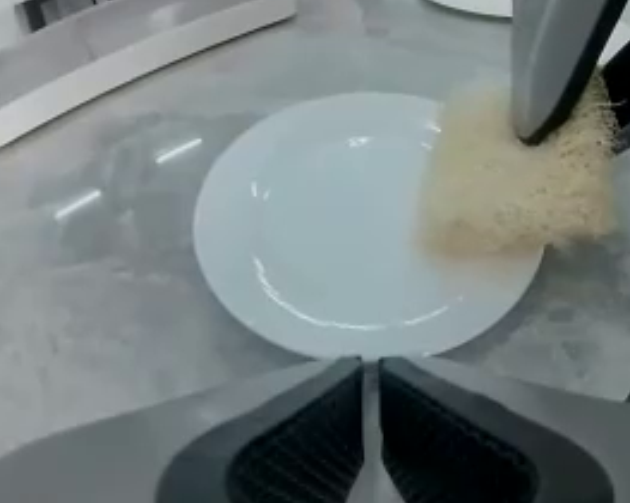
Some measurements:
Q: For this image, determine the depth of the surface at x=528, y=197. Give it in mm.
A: 115 mm
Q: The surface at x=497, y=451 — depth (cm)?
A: 6.6 cm
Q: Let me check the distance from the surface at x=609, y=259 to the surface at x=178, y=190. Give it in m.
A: 0.211 m
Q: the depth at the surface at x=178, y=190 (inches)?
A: 7.3 in
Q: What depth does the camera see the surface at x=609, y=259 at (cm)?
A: 12.9 cm
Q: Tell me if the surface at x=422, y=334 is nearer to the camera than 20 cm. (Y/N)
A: Y
